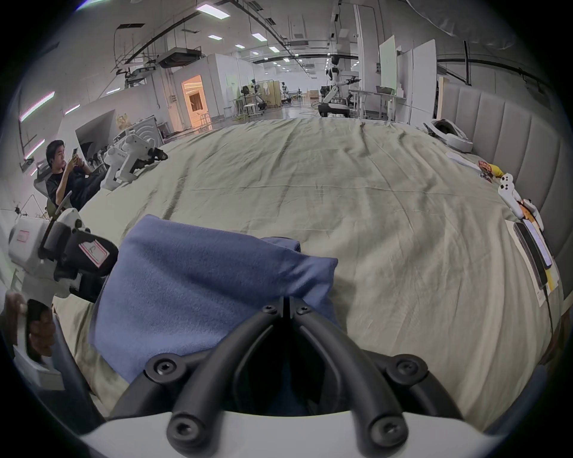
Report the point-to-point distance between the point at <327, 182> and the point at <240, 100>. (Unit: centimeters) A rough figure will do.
671 centimetres
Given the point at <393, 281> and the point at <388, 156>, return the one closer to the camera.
The point at <393, 281>
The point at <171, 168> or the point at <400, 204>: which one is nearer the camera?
The point at <400, 204>
